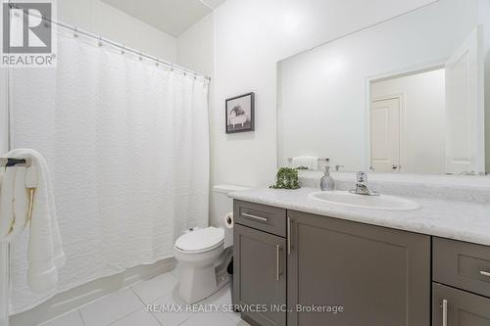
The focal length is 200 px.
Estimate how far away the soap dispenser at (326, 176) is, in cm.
132.0
